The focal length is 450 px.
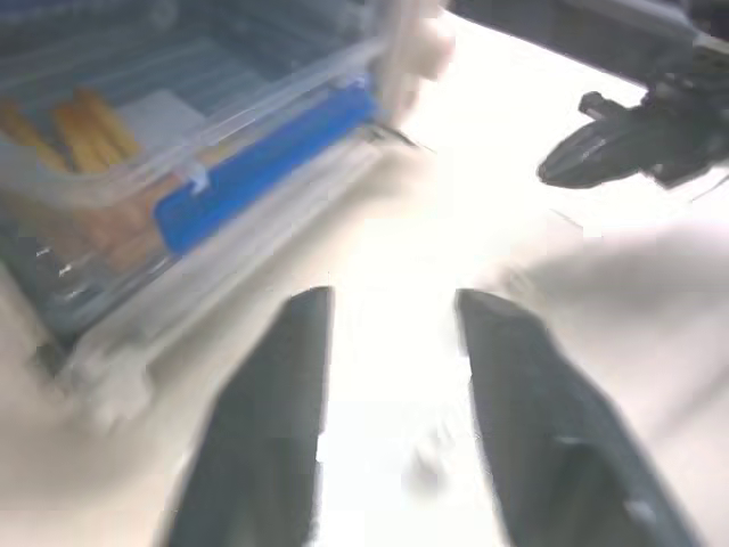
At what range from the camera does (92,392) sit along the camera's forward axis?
0.183 metres

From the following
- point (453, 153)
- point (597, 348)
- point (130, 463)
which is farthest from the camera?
point (453, 153)

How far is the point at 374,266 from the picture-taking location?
0.260 m

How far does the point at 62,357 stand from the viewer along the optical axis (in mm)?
176

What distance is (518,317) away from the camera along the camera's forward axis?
79 millimetres

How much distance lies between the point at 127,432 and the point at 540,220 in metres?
0.270

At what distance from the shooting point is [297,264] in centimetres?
25.0

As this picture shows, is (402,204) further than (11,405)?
Yes

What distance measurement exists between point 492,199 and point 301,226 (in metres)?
0.140

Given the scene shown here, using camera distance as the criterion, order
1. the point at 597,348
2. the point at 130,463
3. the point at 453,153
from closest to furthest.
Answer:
the point at 130,463 → the point at 597,348 → the point at 453,153

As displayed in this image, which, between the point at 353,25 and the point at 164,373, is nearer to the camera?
the point at 164,373

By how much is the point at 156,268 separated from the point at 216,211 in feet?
0.124

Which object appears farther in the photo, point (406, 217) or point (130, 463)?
point (406, 217)

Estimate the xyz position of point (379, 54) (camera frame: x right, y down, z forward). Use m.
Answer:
(0.010, -0.146, 0.294)

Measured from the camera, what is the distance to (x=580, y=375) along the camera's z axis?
0.068m

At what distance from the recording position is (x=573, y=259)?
0.940 ft

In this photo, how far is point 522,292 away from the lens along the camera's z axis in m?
0.263

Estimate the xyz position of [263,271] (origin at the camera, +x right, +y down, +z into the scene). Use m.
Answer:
(-0.054, -0.002, 0.241)

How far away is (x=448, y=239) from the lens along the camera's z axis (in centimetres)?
28.3

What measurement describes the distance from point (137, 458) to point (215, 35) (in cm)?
30.0

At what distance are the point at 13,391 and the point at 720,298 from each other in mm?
386

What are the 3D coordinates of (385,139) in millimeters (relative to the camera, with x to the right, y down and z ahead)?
(15, -100, 328)

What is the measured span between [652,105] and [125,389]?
0.300m
